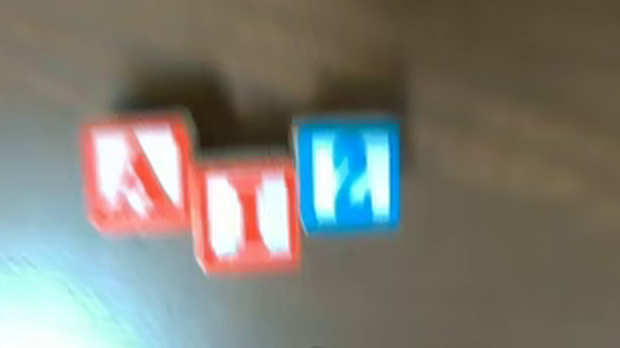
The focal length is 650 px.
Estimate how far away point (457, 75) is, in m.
0.215
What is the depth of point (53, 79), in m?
0.206
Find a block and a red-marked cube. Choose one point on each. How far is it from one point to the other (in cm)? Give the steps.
Block: at (347, 147), depth ≈ 18.6 cm
Red-marked cube: at (245, 191), depth ≈ 18.7 cm
Difference across the image ≈ 3.2 cm
Depth difference = 18.7 − 18.6 = 0.1 cm
Distance = √(difference across the image² + depth difference²) = √(3.2² + 0.1²) = 3.2 cm
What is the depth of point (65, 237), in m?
0.213
